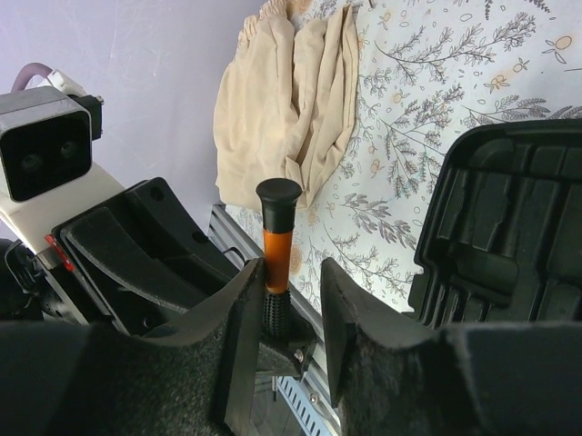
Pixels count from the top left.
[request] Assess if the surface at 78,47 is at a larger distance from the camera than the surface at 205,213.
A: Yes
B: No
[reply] B: No
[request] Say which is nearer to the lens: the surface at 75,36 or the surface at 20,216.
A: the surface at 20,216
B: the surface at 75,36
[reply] A: the surface at 20,216
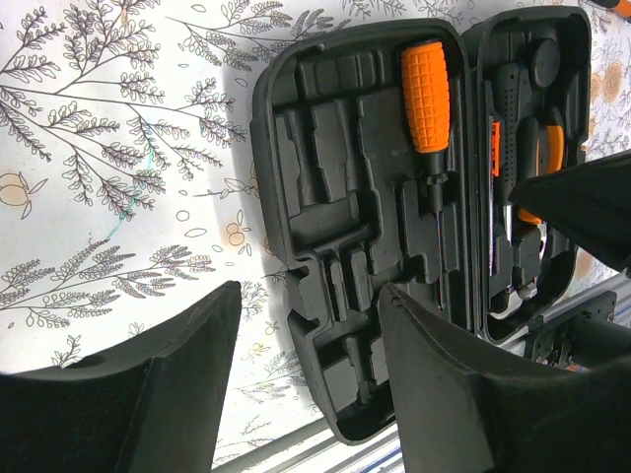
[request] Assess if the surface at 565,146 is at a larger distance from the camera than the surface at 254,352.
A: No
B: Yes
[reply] B: Yes
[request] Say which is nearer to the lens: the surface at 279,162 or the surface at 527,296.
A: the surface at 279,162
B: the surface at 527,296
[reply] A: the surface at 279,162
